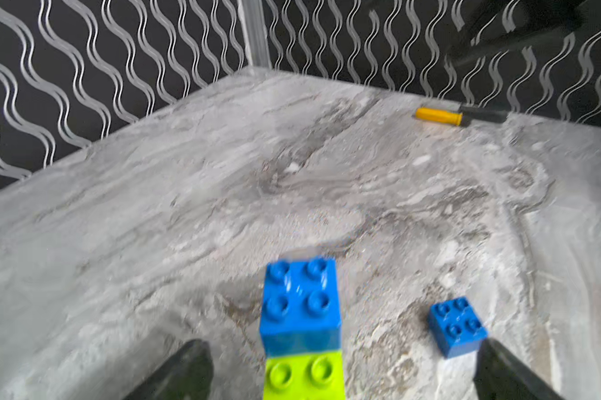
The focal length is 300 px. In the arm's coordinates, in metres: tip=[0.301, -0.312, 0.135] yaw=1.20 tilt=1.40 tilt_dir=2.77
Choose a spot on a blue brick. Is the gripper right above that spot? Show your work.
Blue brick: at (300, 317)
Spot straight below the gripper: (344, 388)
Error right in the picture ≈ -0.016 m
Error up in the picture ≈ 0.017 m
Picture right, in the arm's axes = (cos(yaw), sin(yaw)) = (cos(1.20), sin(1.20)) = (0.362, 0.932)
Picture up, in the arm's axes = (-sin(yaw), cos(yaw)) = (-0.932, 0.362)
Move = error right * picture right + error up * picture up = -0.016 * (0.362, 0.932) + 0.017 * (-0.932, 0.362) = (-0.022, -0.009) m
Target = tip + move = (0.301, -0.312) + (-0.022, -0.009) = (0.279, -0.321) m
Length of the move = sqrt((-0.022)^2 + (-0.009)^2) = 0.024 m
Lined up (within 0.02 m)? 0.024 >= 0.02, so no
